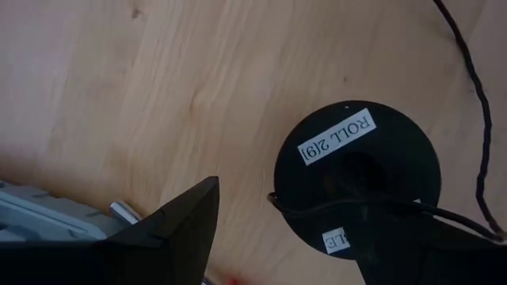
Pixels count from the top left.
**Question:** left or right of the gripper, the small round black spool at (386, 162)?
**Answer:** Right, that's it.

